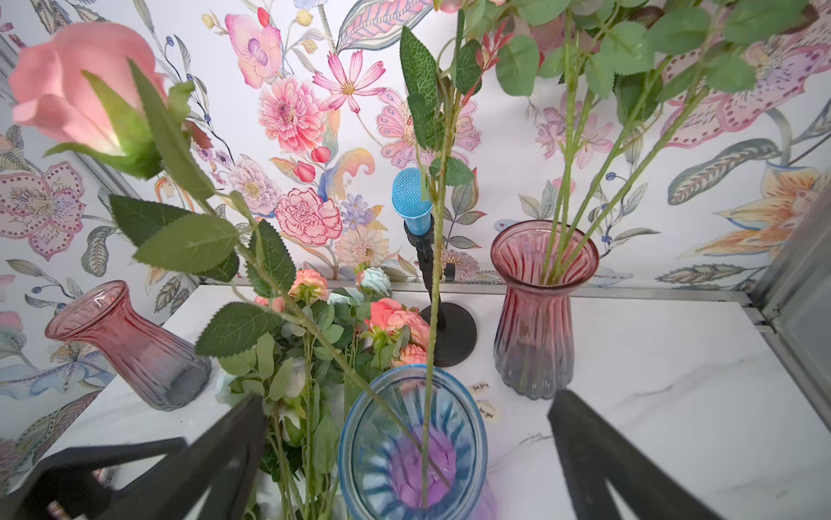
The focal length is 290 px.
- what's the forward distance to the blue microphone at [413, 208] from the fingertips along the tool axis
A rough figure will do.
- Around 23cm forward.
